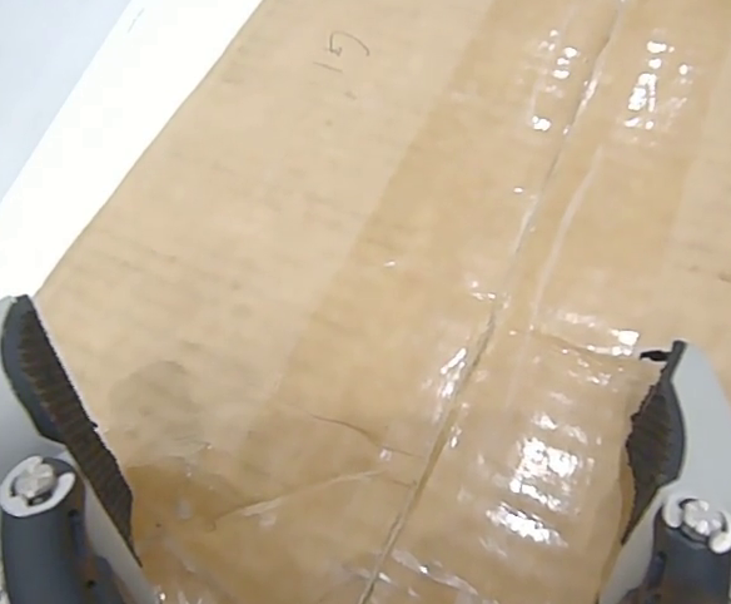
What's the range from the camera to pixel <23, 53>, in inches? Answer: Approx. 66.4 inches.
Tell me the distance from the camera to pixel <263, 189>. I need it in inches. Answer: Approx. 6.6 inches.
What is the distance between the camera and pixel <185, 57>, in inches? Answer: Approx. 18.1 inches.
Compared with pixel <0, 266>, is pixel <631, 255> closer to the camera? Answer: Yes.
Distance from pixel <157, 5> to pixel <263, 189>, in inches? Answer: Approx. 16.6 inches.
